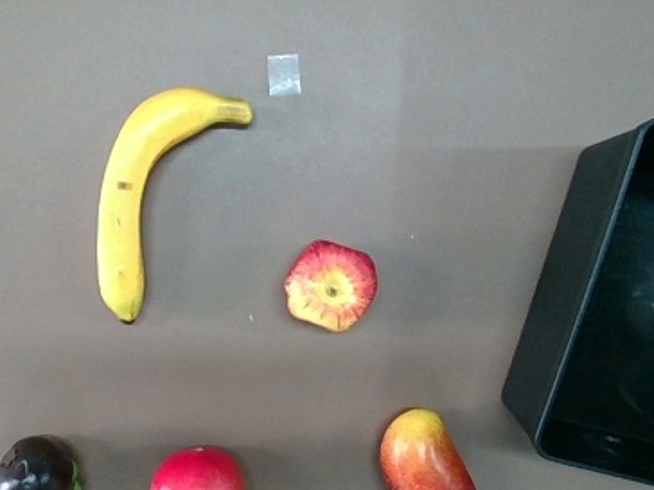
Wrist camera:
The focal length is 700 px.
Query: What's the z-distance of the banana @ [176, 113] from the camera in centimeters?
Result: 51 centimeters
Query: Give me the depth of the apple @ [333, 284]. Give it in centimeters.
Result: 50 centimeters
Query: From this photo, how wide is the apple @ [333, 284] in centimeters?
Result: 6 centimeters
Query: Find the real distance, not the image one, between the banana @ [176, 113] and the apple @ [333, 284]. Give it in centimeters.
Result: 17 centimeters
